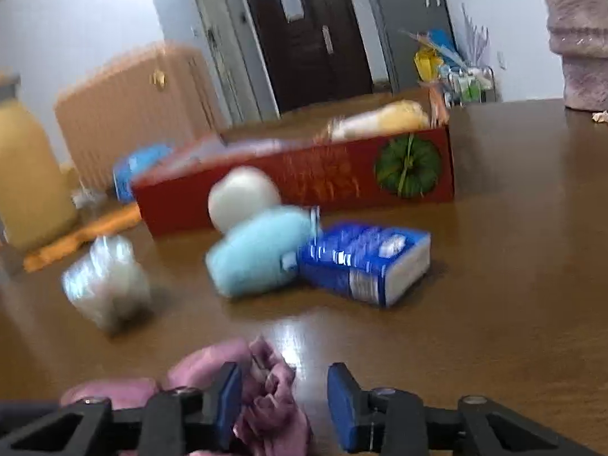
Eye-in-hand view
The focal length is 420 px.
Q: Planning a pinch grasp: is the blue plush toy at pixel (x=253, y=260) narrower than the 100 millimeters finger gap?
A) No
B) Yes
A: B
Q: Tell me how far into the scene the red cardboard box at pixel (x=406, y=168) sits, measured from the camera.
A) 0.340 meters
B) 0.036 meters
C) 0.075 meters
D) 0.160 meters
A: A
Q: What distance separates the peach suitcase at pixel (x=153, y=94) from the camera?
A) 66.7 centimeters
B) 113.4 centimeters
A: A
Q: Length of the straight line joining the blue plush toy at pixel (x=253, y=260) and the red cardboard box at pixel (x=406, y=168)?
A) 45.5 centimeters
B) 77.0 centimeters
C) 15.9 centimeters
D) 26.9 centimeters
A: C
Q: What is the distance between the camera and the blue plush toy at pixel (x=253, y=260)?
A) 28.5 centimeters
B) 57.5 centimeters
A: A
